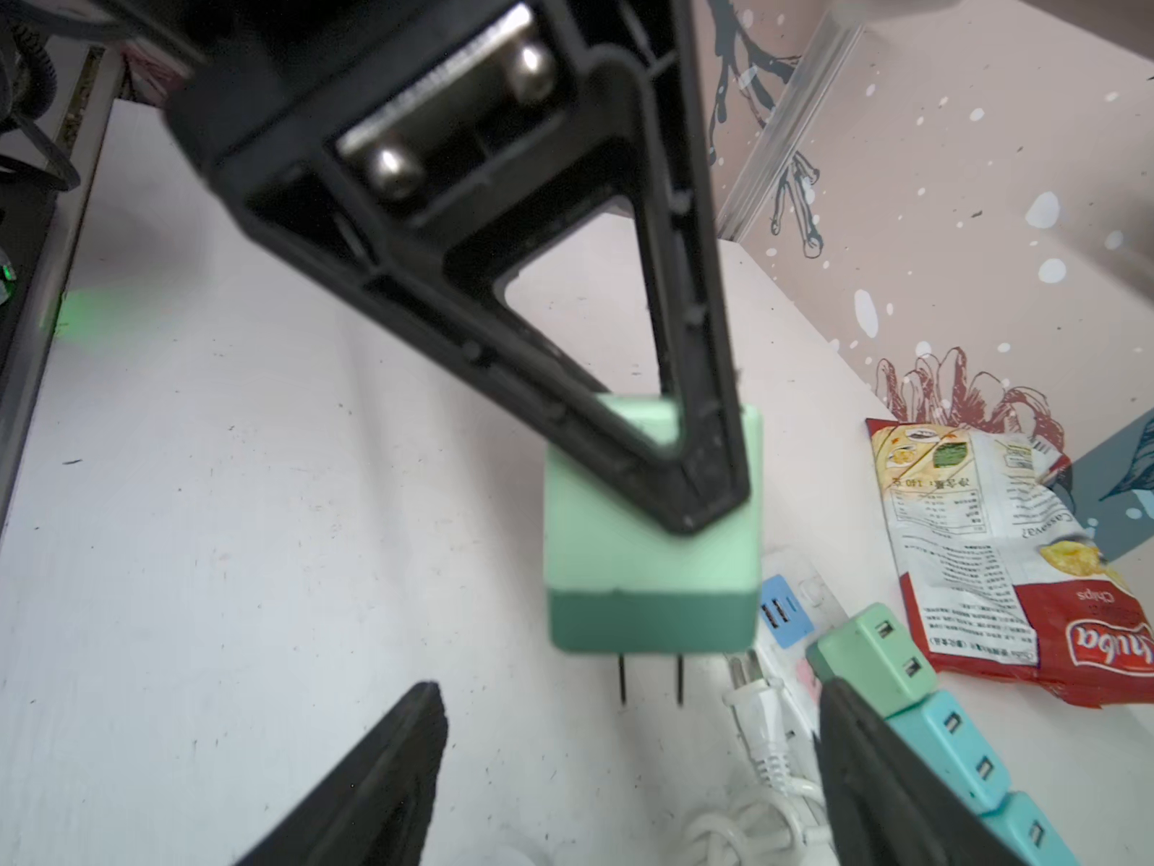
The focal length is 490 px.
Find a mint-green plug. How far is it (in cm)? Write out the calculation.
Location: (639, 570)
Edge pixels: (544, 531), (761, 531)
Size in the image = 761 - 544 = 217 px
True size ~ 3.8 cm
Distance from the camera = focal length * true size / size in the image = 490 * 3.8 / 217 = 8.6 cm
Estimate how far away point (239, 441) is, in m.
0.24
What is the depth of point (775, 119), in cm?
73.0
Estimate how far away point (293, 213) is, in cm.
6.0
